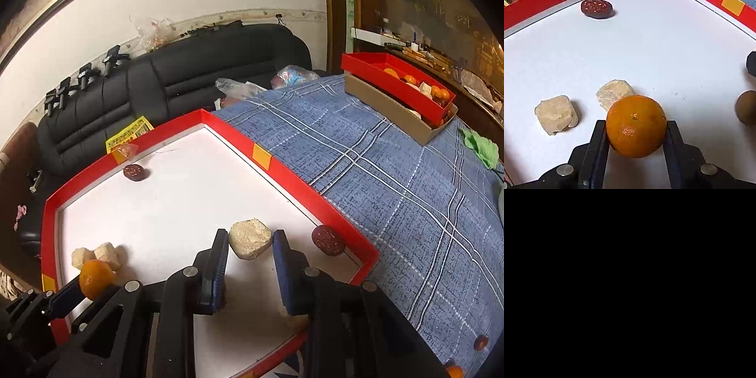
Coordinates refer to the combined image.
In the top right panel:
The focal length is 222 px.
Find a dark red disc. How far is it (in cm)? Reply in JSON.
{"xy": [596, 8], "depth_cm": 20.2}
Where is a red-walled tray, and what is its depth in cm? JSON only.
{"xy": [684, 27], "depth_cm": 21.3}
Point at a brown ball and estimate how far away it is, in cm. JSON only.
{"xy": [751, 107], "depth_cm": 13.7}
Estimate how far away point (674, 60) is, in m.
0.18
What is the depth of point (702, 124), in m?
0.15
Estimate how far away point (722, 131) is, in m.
0.14
